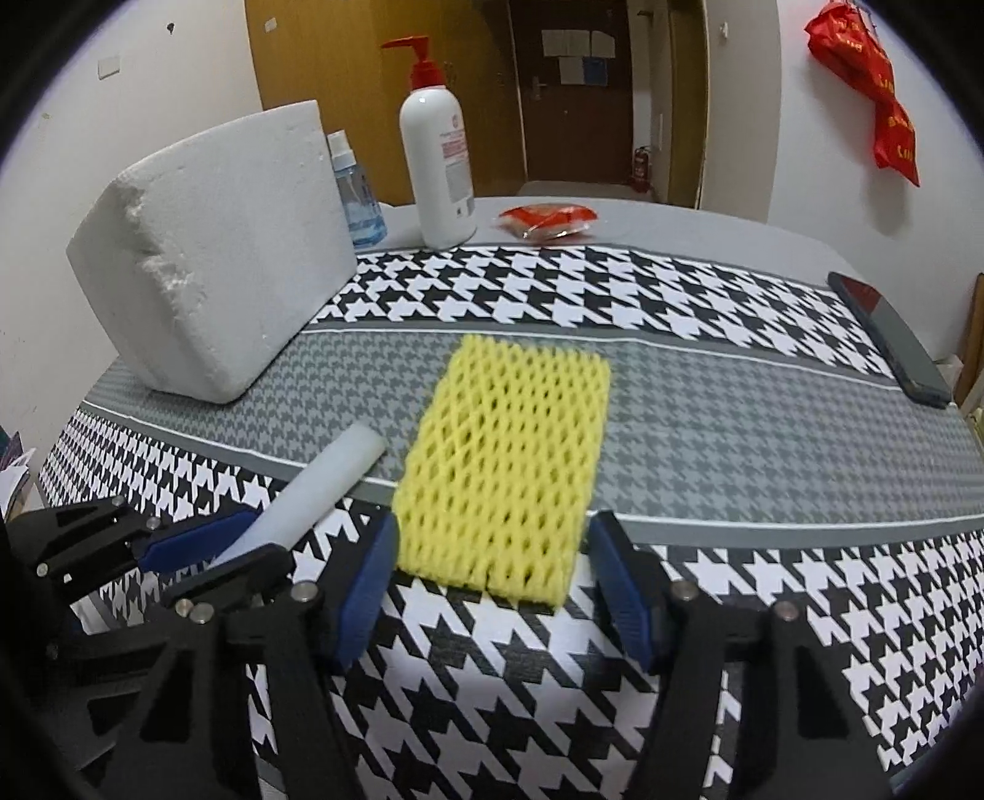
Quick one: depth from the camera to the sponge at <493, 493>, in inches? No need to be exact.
5 in

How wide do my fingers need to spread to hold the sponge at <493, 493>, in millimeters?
69 mm

